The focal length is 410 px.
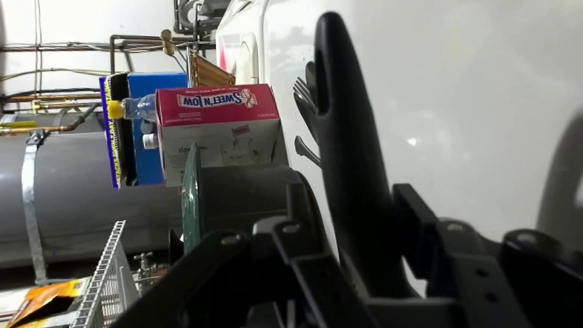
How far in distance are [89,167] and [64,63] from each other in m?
1.128

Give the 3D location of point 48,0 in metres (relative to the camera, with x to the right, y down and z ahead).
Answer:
(-1.301, -0.875, 2.141)

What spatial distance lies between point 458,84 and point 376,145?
0.265 ft

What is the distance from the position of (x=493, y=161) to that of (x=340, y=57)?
0.090m

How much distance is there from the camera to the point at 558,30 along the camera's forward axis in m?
0.143

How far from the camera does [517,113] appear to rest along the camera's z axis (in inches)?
6.45

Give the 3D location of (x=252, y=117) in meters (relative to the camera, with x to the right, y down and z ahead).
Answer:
(-0.050, -0.060, 0.519)

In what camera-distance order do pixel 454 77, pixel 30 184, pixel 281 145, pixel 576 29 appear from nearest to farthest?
pixel 576 29 < pixel 454 77 < pixel 281 145 < pixel 30 184

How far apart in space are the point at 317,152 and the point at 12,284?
145.6 centimetres

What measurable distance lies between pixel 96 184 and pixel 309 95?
120.9cm

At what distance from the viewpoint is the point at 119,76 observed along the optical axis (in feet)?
3.332

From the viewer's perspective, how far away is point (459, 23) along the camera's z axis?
0.192 m

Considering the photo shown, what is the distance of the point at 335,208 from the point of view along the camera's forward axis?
0.480ft

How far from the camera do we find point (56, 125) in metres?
1.789

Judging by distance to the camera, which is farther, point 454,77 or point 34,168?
point 34,168

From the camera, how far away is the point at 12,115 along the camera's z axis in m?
2.034

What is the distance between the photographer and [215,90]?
0.527 m

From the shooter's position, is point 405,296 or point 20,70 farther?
point 20,70

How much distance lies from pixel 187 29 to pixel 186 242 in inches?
86.34

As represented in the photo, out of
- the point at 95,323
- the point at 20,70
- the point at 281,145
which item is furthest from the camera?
the point at 20,70

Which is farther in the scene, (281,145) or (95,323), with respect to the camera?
(95,323)

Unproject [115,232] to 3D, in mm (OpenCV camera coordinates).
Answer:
(-448, 173, 1027)

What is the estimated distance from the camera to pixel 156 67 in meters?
2.297
